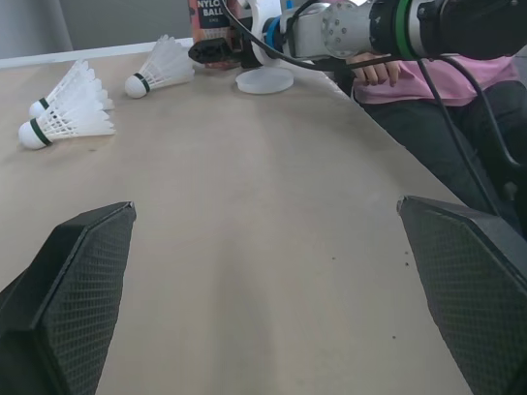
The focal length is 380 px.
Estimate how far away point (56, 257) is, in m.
0.067
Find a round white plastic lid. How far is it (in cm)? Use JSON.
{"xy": [266, 79], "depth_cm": 47.3}
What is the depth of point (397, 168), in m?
0.297
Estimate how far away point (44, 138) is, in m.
0.347
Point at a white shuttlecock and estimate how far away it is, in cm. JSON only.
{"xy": [168, 67], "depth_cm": 47.0}
